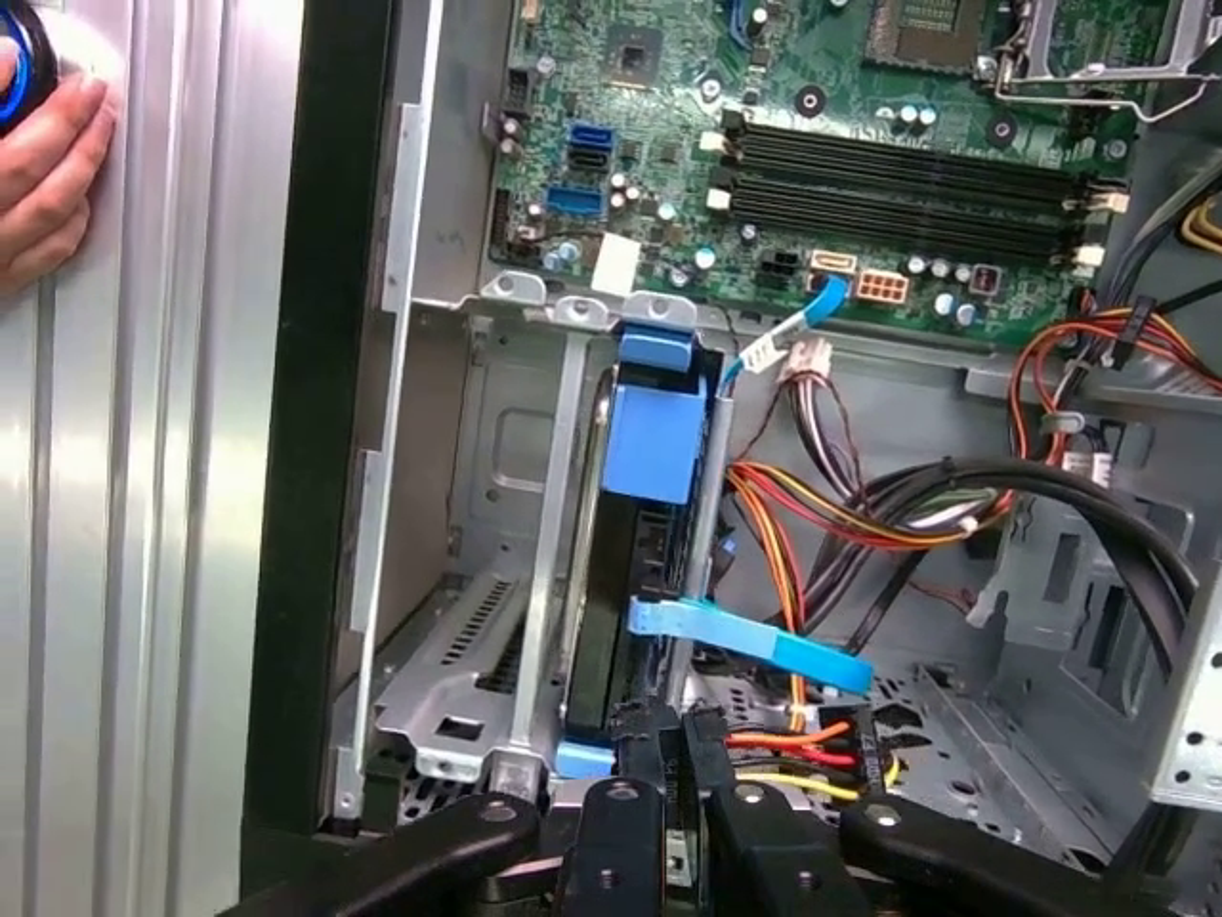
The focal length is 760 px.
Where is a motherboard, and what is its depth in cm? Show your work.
Position in the image: (728, 153)
Edge pixels: (502, 107), (1125, 188)
Size in the image = √((1125 - 502)² + (188 - 107)²) = 628 px
Real size ≈ 24.0 cm
Distance from the camera = focal length × real size / size in the image = 760 × 24.0 / 628 = 29.0 cm
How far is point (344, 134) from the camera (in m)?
0.158
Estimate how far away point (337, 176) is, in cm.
15.9
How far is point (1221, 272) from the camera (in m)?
0.305
